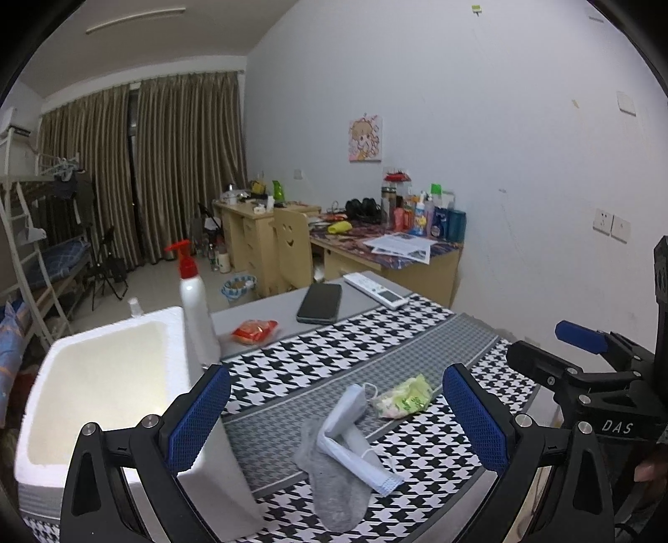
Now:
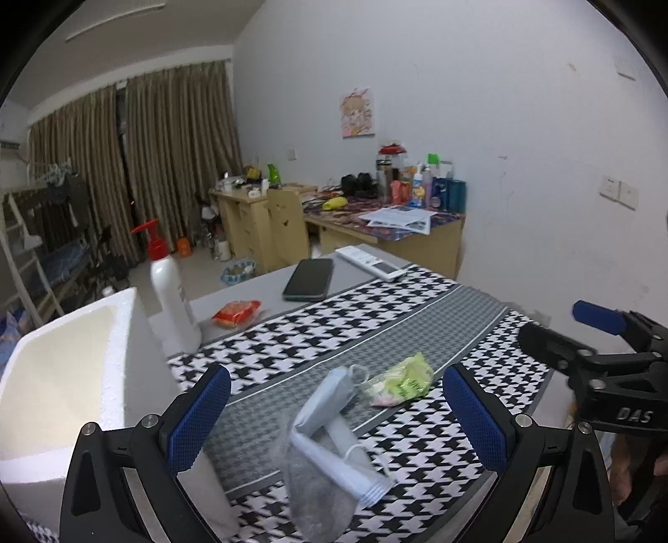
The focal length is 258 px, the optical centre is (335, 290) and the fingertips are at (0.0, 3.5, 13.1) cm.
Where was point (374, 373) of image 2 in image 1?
[381, 391]
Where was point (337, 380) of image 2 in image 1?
[355, 394]
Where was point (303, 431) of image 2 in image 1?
[330, 436]
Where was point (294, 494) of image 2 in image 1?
[317, 491]
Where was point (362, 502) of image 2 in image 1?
[376, 494]
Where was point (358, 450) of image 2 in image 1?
[372, 454]
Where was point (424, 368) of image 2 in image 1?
[425, 387]
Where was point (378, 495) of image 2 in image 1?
[391, 487]
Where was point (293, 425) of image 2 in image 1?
[321, 431]
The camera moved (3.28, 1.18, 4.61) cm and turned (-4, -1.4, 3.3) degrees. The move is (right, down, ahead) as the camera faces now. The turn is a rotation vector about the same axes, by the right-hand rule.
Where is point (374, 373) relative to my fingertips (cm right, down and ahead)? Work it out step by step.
Match in image 1: (381, 391)
Lens distortion: too large to triangulate
Depth ~ 29.9 cm
Right of the camera ~ 4.6 cm
Down from the camera ~ 10.0 cm
From the fingertips = (right, down, depth) - fingertips = (4.6, 10.0, 29.9) - (0.0, 3.5, 13.1) = (4.6, 6.5, 16.8) cm
Between the fingers? no
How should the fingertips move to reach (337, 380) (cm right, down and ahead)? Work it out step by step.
Match in image 1: (355, 394)
Lens distortion: too large to triangulate
Depth ~ 23.2 cm
Right of the camera ~ 0.1 cm
Down from the camera ~ 8.4 cm
From the fingertips = (right, down, depth) - fingertips = (0.1, 8.4, 23.2) - (0.0, 3.5, 13.1) = (0.1, 4.9, 10.1) cm
Between the fingers? no
